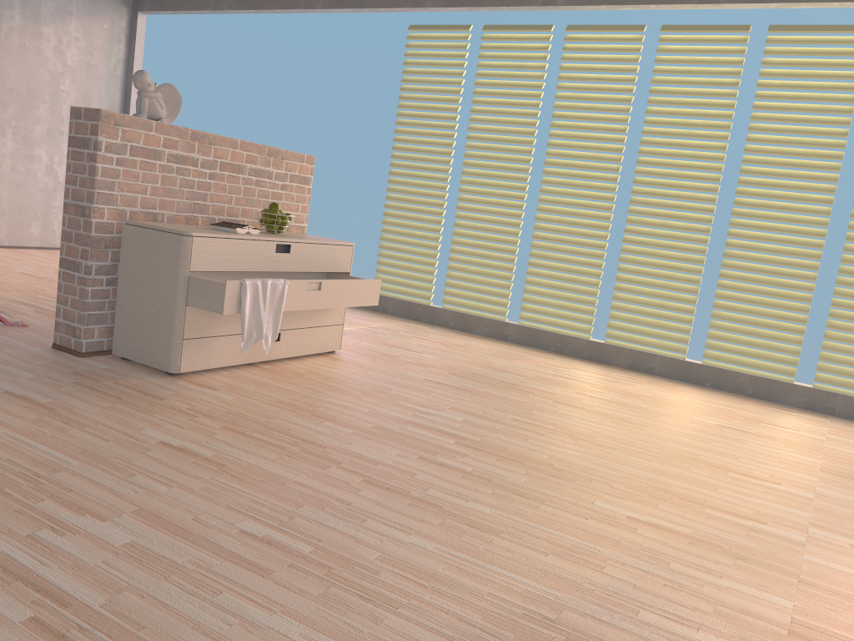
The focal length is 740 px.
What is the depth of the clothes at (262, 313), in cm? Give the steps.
Edge pixels: (265, 278), (265, 354)
True span: about 32.9 cm
Apparent span = 354 - 278 = 76 px
Depth = focal length * true span / apparent span = 740 * 32.9 / 76 = 320.3 cm
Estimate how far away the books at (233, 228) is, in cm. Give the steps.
Edge pixels: (211, 224), (260, 232)
True span: about 23.2 cm
Apparent span = sqrt((260 - 211)^2 + (232 - 224)^2) = 50 px
Depth = focal length * true span / apparent span = 740 * 23.2 / 50 = 343.4 cm
